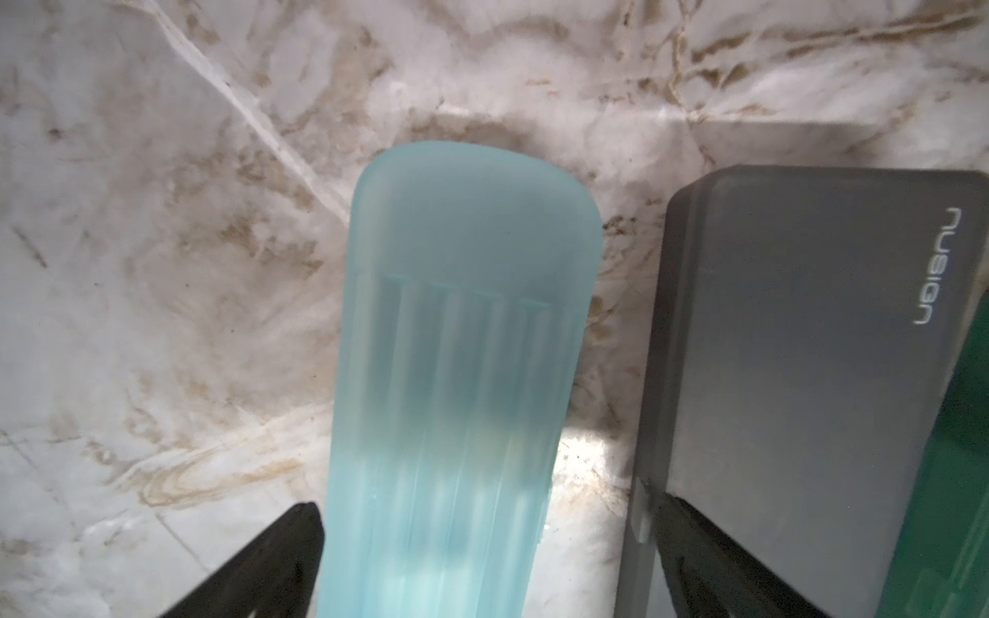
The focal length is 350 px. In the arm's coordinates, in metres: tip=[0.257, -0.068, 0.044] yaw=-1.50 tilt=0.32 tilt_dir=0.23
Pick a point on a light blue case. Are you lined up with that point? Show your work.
Light blue case: pixel (465, 464)
Where the gripper would land: (492, 472)
Error right in the image ≈ -0.009 m
Error up in the image ≈ 0.003 m
Image right, in the arm's axes = (cos(yaw), sin(yaw)) = (cos(-1.50), sin(-1.50)) = (0.071, -0.997)
Image up, in the arm's axes = (-sin(yaw), cos(yaw)) = (0.997, 0.071)
Move = error right × image right + error up × image up = -0.009 × (0.071, -0.997) + 0.003 × (0.997, 0.071) = (0.002, 0.009) m
New position = tip + move = (0.257, -0.068) + (0.002, 0.009) = (0.259, -0.059) m
Distance to move = √(0.002² + 0.009²) = 0.009 m
Lined up (within 0.02 m)? 0.009 < 0.02, so yes
